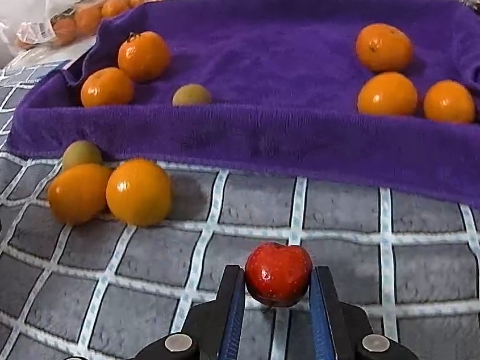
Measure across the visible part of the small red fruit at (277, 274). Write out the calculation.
Physical size ≈ 2.1 cm
Edges: (274, 306), (281, 244)
Apparent size = √((281 - 274)² + (306 - 244)²) = 62 px
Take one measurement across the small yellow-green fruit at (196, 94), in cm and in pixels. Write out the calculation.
Physical size ≈ 2.3 cm
Edges: (173, 96), (210, 94)
Apparent size = √((210 - 173)² + (96 - 94)²) = 37 px
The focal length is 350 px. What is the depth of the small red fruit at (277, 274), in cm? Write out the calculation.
Depth = focal length · physical size / apparent size = 350 · 2.1 / 62 = 11.9 cm
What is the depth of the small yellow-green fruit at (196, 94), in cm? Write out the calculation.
Depth = focal length · physical size / apparent size = 350 · 2.3 / 37 = 21.8 cm
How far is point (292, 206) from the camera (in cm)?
17.1
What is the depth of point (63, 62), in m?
0.34
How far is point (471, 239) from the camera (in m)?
0.14
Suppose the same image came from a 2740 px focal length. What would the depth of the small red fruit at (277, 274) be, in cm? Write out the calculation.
Depth = focal length · physical size / apparent size = 2740 · 2.1 / 62 = 92.8 cm
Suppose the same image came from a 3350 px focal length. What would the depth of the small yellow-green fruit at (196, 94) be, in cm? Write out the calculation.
Depth = focal length · physical size / apparent size = 3350 · 2.3 / 37 = 208.2 cm
